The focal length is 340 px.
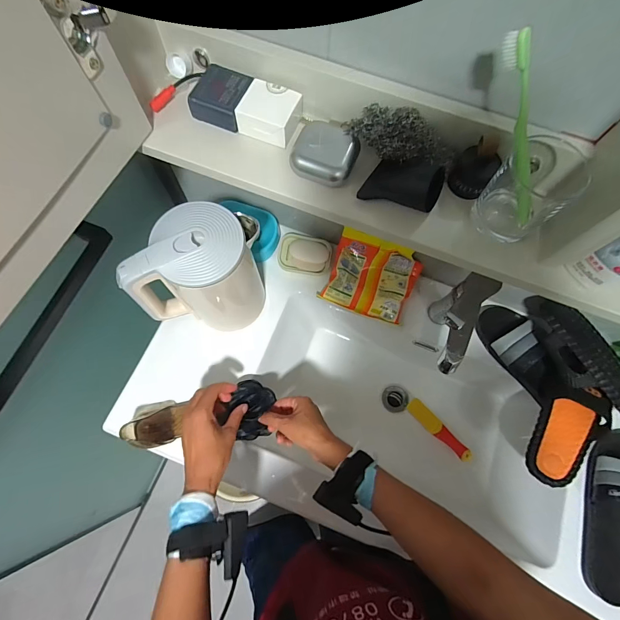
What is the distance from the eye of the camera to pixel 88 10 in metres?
0.286

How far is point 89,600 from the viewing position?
1223 mm

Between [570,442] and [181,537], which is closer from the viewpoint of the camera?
[181,537]

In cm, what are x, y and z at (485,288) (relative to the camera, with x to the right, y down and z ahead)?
(26.6, -3.2, 52.2)

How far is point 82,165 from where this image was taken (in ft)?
1.113

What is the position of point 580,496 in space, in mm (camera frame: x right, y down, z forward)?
(463, 320, 590)

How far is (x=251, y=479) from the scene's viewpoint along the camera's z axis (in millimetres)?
589

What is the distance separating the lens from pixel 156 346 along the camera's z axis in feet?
2.165

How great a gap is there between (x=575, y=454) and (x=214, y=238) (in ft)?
2.273

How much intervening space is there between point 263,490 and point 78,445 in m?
0.687

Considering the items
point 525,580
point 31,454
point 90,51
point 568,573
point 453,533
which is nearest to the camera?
point 90,51

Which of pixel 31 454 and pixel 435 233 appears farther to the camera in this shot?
pixel 31 454

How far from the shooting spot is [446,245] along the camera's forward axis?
1.257 ft

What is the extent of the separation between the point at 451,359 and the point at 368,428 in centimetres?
27.7

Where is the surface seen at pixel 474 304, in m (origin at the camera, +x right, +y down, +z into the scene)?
(0.258, -0.008, 0.542)

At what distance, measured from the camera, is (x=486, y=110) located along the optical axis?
365 mm

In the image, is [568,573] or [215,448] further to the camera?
[568,573]

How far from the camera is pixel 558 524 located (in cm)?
59.8

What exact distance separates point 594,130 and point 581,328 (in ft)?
1.189

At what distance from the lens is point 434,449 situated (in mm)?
717

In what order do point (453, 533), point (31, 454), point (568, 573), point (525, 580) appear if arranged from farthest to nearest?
point (31, 454) → point (568, 573) → point (453, 533) → point (525, 580)

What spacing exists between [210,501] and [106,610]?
1.285 meters

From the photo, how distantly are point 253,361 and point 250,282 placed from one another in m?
0.155
